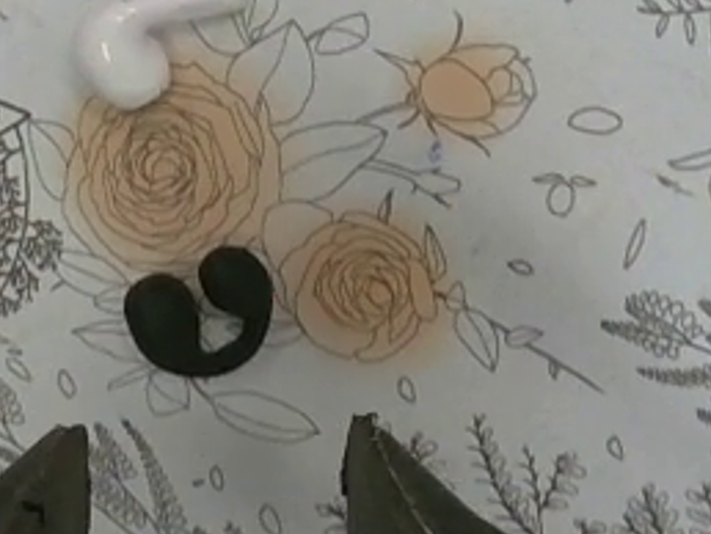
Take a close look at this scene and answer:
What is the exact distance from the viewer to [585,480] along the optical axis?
0.197m

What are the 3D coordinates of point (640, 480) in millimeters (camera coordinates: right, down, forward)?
(50, 38, 196)

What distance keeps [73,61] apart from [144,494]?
0.084 m

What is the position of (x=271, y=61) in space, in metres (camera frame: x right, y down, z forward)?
(-0.015, -0.036, 0.194)

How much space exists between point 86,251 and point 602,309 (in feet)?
0.309

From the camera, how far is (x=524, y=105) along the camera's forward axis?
19.0 cm

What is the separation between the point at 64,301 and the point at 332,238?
53 mm

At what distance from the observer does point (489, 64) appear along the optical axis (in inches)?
7.46

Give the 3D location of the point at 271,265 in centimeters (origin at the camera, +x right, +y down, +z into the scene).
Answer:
(-1.6, 0.0, 19.8)

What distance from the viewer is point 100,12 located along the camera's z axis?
187 mm

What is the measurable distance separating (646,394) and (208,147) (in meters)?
0.089

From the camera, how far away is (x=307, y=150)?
19.5 cm

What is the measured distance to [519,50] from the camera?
18.9cm

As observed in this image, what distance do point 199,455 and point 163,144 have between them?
2.34 inches

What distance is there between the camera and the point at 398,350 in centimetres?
19.8

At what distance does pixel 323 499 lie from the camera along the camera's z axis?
20.3 cm

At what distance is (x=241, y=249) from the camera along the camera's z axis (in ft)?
0.635
